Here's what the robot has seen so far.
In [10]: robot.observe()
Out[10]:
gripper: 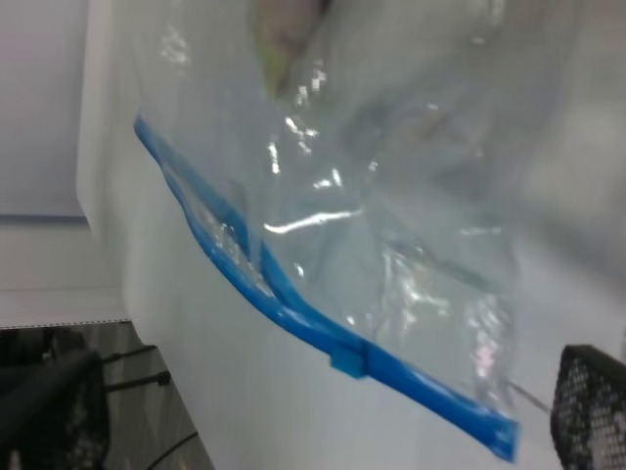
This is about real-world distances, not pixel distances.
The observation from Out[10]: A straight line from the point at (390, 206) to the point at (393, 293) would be 3.3cm long.
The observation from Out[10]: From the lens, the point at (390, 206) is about 22.6cm away.
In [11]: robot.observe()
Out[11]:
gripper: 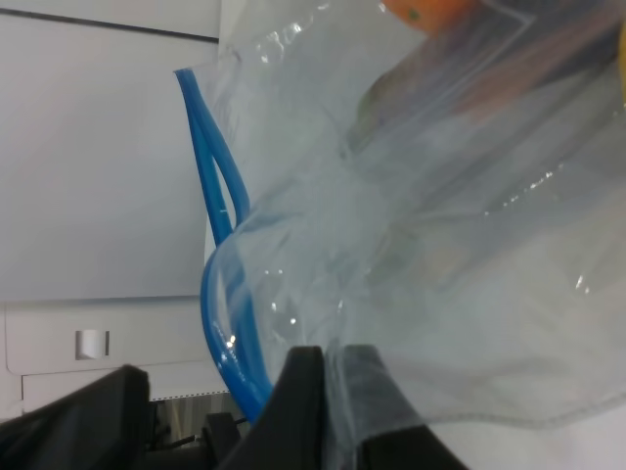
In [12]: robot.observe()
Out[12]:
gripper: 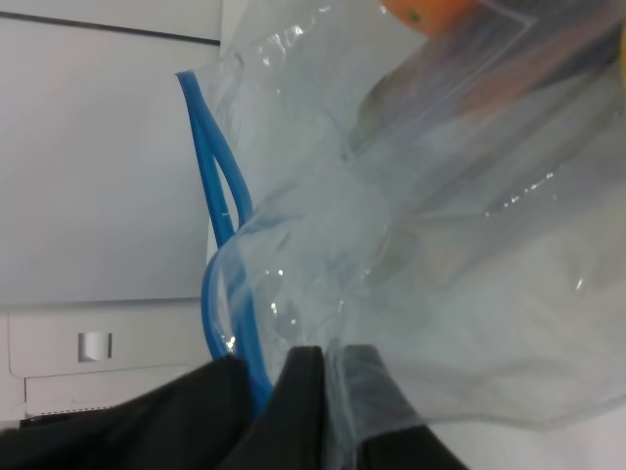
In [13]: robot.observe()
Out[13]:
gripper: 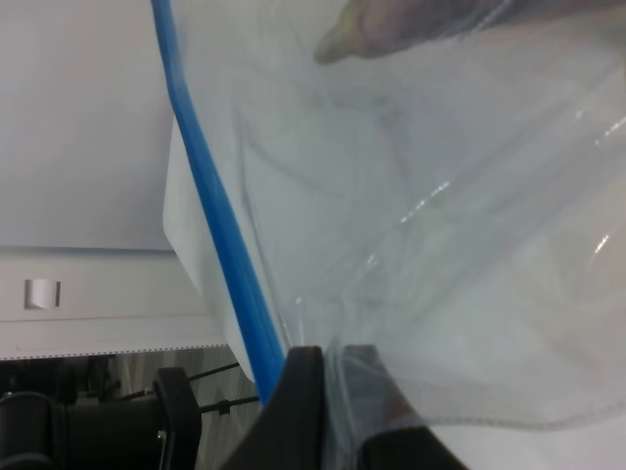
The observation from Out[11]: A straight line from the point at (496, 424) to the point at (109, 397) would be 20.8cm long.
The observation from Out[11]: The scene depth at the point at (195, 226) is 89.6cm.
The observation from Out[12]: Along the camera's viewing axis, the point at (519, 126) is 29.3cm out.
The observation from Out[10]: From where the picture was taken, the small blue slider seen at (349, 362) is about 16.3cm away.
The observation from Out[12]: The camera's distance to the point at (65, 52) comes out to 73.5cm.
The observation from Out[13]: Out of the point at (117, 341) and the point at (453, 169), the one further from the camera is the point at (117, 341).
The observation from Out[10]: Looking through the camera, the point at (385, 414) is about 23.1cm away.
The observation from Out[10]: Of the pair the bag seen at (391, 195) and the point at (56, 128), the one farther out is the point at (56, 128).
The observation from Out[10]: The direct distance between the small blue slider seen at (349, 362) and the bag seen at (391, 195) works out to 8.2cm.
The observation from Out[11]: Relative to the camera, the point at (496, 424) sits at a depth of 26.3cm.
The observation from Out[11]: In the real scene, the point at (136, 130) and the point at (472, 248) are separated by 62.0cm, point to point.
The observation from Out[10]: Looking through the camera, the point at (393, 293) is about 22.5cm away.
